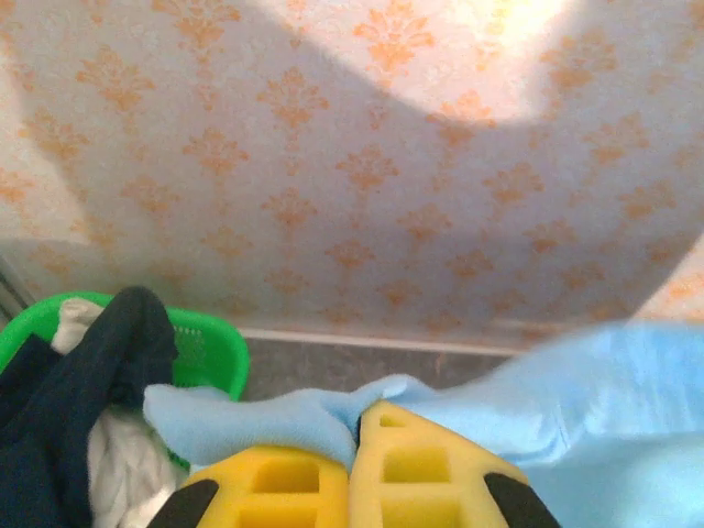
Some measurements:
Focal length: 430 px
1. what is distance of point (124,43) to the camera
A rough figure will do.
32 cm
2. In terms of depth, which comes first from the camera: point (499,230) or point (596,154)?
point (596,154)
3. What distance separates point (508,150) from the camera? A rough figure will do.
39 cm
4. Which is the more distant of point (30,447) and point (184,31)?
point (30,447)
5. Looking at this photo, what's the depth of point (623,94)? A rough figure will do.
34 cm
